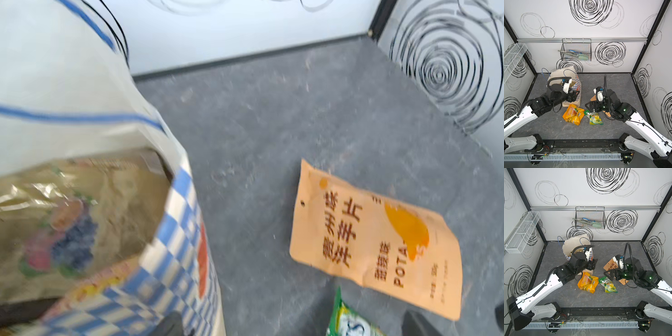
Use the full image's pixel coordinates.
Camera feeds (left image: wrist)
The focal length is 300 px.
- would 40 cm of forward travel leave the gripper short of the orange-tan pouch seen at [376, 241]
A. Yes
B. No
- B
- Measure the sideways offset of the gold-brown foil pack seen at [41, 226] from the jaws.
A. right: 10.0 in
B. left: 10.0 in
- B
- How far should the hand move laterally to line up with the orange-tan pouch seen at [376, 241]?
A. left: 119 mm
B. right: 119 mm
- B
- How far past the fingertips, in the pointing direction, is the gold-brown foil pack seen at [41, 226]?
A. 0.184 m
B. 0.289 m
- A
